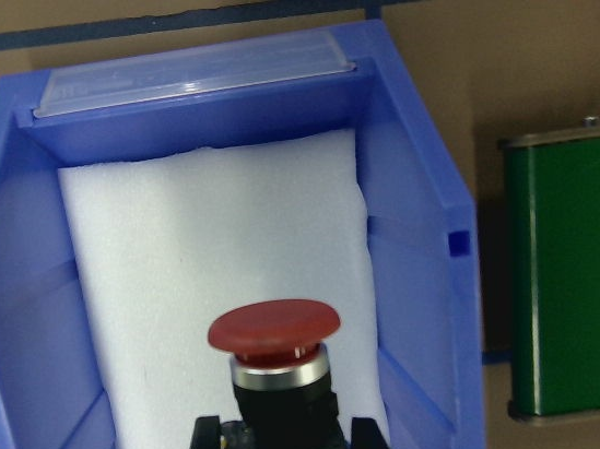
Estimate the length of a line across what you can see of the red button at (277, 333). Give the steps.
Real size ≈ 3.6 cm
Endpoints: (209, 333), (332, 333)
Size in pixels = 332 − 209 = 123 px
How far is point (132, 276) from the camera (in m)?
0.30
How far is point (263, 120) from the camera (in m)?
0.27
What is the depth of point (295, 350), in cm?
13.6
